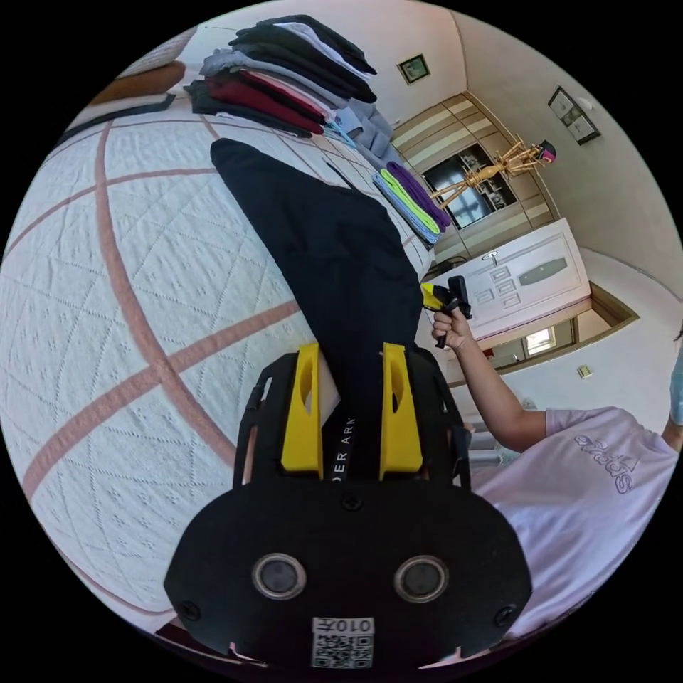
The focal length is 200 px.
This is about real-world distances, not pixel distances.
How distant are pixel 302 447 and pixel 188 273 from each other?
16.7 centimetres

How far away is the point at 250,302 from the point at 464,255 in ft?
15.957

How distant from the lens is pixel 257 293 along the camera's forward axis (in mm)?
180

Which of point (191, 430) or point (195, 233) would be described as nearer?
point (191, 430)

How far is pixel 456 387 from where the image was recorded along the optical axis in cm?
193.7

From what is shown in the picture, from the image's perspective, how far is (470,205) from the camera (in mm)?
3124

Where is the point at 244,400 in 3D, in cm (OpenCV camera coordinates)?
(-8.0, 4.2, 14.6)

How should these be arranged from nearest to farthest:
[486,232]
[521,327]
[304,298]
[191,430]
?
[191,430]
[304,298]
[521,327]
[486,232]

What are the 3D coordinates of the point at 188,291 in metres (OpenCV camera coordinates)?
(-0.127, -0.047, 0.130)

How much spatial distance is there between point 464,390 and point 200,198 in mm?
2280

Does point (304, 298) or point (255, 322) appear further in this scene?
point (304, 298)

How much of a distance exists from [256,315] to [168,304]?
79 millimetres

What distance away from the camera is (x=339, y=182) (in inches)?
17.93

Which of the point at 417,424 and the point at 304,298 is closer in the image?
the point at 417,424

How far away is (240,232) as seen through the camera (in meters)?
0.180

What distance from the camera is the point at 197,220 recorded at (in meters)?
0.146

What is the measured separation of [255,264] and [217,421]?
154 mm

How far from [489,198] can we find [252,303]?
5.252m

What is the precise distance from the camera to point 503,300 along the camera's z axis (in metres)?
2.217

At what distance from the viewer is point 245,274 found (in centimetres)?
17.4

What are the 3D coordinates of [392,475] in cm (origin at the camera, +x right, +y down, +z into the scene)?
(1.7, 4.5, 6.1)

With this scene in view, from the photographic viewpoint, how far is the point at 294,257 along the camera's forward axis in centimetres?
21.5

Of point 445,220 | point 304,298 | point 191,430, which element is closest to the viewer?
point 191,430
